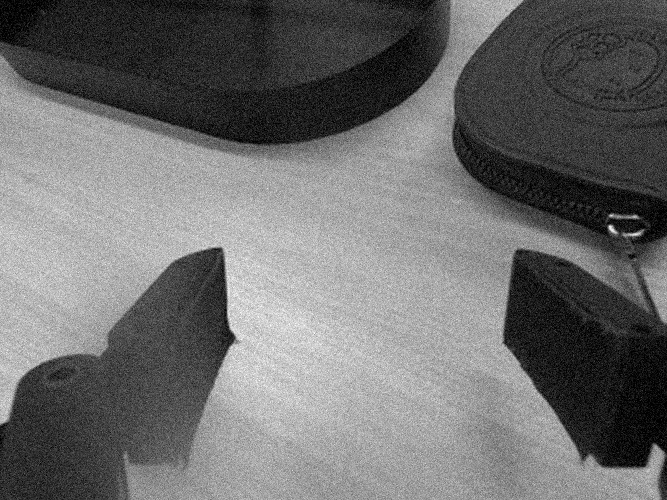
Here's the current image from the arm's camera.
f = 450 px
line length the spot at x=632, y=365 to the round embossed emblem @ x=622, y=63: 13.1 cm
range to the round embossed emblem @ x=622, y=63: 15.4 cm
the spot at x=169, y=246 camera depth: 17.9 cm
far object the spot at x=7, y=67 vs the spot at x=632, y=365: the spot at x=7, y=67
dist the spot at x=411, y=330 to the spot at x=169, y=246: 10.0 cm
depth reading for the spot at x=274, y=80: 22.3 cm
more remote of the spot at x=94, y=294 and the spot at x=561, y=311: the spot at x=94, y=294
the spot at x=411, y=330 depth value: 14.5 cm
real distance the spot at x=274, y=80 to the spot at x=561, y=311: 18.6 cm
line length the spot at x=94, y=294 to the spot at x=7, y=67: 20.4 cm
